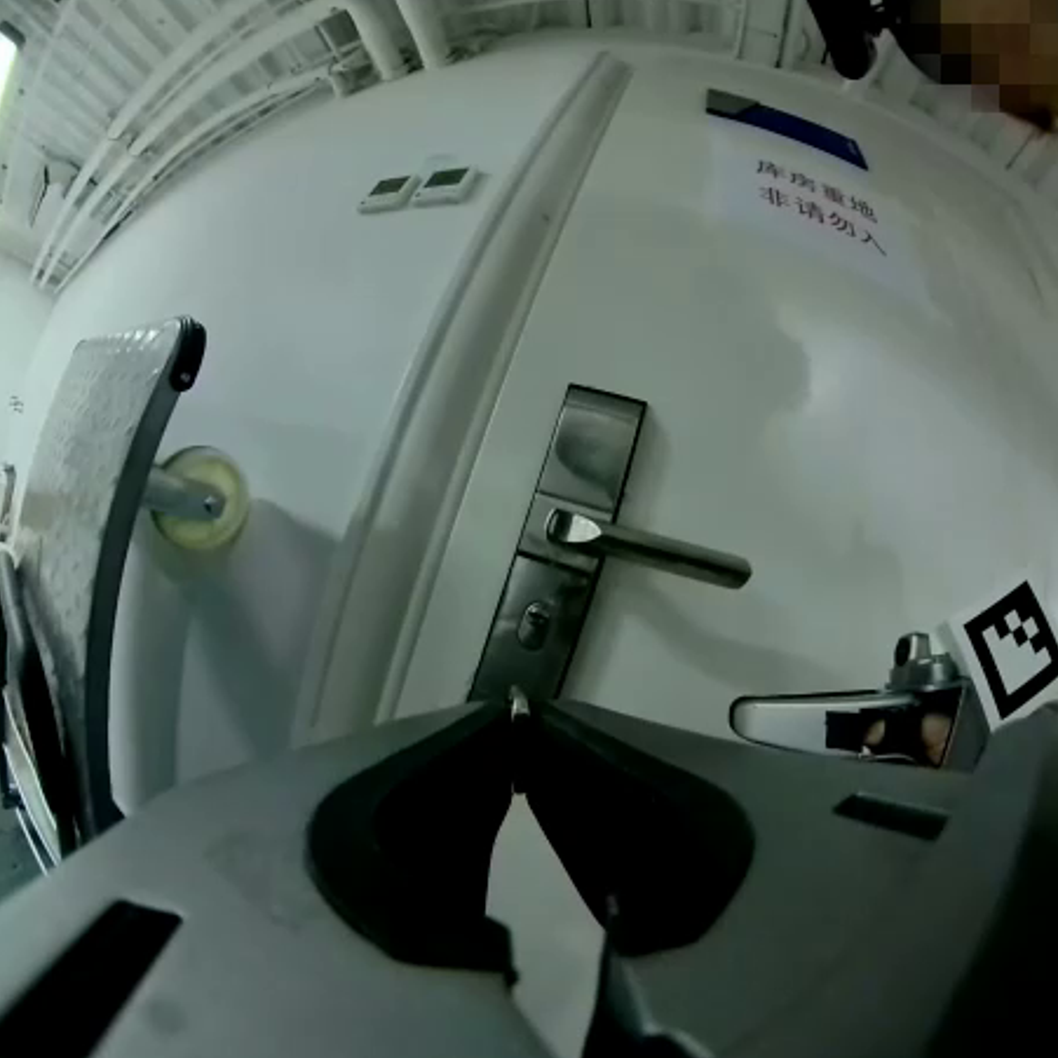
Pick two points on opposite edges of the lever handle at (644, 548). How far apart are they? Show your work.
Physical span ≈ 13.0 cm
Opposite edges: (546, 523), (748, 576)
Apparent span = √((748 - 546)² + (576 - 523)²) = 209 px
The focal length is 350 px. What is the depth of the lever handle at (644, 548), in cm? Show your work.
Distance = focal length × physical span / apparent span = 350 × 13.0 / 209 = 21.8 cm
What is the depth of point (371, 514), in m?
0.328
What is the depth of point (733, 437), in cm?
26.1
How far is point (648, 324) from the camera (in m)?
0.287
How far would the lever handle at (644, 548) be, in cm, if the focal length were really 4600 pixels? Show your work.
Distance = focal length × physical span / apparent span = 4600 × 13.0 / 209 = 286.1 cm
